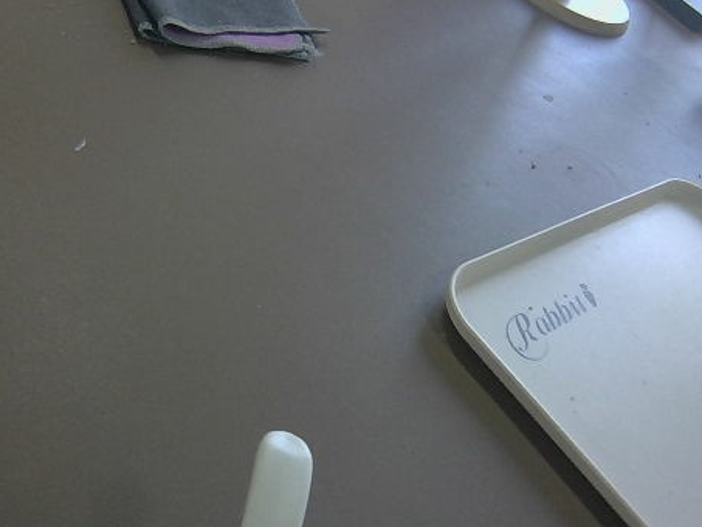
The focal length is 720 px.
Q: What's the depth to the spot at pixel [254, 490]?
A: about 20.1 cm
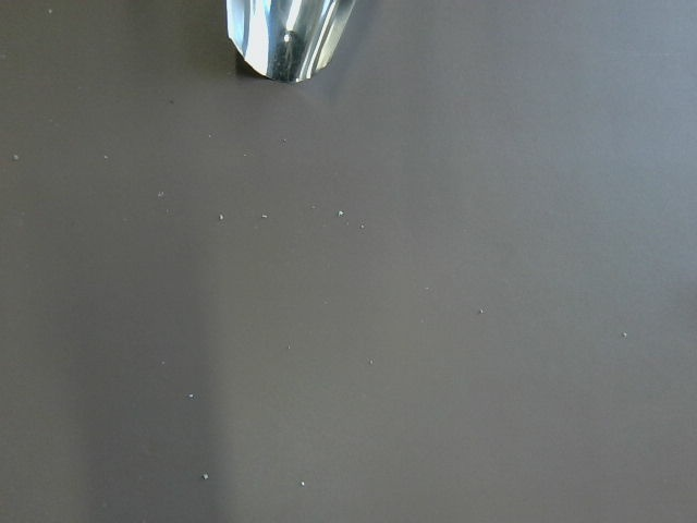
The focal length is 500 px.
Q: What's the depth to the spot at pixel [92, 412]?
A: about 33.6 cm
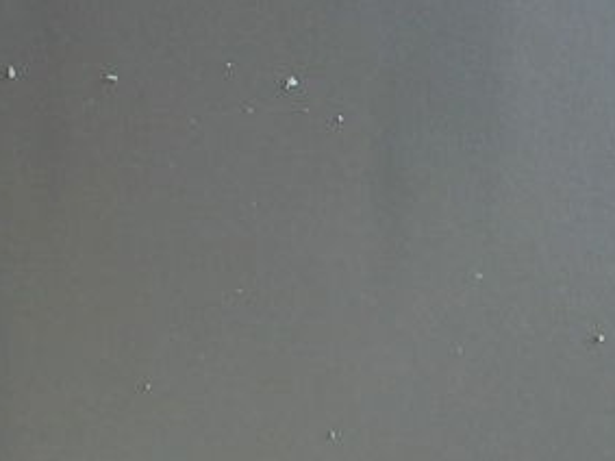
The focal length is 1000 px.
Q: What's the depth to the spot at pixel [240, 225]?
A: about 29.8 cm
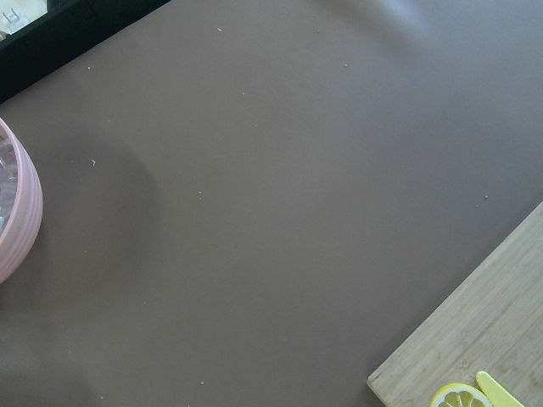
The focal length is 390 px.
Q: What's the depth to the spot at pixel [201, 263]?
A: about 39.0 cm
